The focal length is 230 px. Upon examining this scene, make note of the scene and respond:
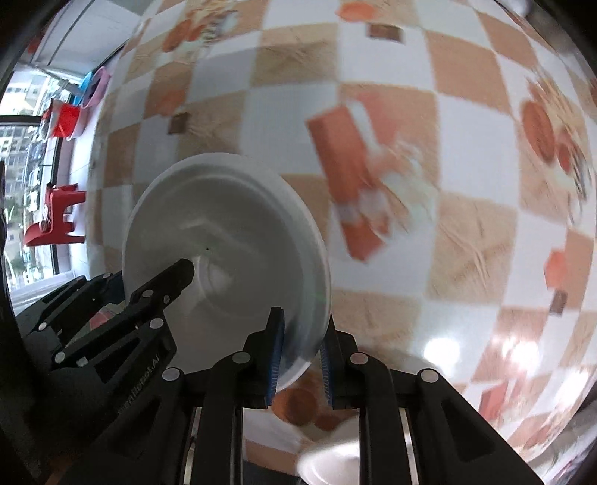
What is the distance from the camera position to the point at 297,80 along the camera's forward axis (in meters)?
0.119

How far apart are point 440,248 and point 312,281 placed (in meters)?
0.078

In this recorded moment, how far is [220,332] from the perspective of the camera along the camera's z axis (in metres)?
0.152

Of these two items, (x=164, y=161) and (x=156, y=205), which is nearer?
(x=156, y=205)

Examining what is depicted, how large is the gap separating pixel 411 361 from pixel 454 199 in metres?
0.108

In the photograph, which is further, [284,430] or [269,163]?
[284,430]

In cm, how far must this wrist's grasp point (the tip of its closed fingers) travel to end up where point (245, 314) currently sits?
4.4

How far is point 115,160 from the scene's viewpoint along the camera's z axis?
6.68 inches

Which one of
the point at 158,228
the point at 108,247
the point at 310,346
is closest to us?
the point at 310,346

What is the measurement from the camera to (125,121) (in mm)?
160

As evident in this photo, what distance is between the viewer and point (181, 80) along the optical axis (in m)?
0.139

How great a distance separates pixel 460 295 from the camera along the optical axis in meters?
0.116

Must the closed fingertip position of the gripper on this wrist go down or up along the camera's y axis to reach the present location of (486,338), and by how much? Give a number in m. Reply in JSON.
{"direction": "down", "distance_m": 0.022}

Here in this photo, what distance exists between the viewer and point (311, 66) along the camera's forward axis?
0.115 meters

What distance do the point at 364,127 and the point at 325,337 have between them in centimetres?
11.5

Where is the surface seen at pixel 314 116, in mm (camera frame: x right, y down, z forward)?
(8, -84, 121)

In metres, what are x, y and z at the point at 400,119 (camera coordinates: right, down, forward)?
(0.058, -0.079, 0.109)

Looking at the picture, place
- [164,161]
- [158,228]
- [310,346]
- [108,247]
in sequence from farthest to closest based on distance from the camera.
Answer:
[108,247], [164,161], [158,228], [310,346]

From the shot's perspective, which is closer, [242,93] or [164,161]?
[242,93]

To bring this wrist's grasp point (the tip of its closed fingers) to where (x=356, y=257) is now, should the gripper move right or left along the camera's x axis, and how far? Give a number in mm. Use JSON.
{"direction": "right", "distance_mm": 31}

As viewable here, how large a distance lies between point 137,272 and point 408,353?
0.614 ft

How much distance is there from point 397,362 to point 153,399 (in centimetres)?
14.2

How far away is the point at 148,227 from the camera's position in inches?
4.82

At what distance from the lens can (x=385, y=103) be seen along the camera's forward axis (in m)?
0.109

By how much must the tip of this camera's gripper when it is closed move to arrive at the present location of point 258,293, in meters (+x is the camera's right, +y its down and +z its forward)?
(-0.029, -0.011, 0.017)

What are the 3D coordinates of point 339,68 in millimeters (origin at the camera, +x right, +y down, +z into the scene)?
(25, -120, 111)

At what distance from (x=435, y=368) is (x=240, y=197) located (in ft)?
0.556
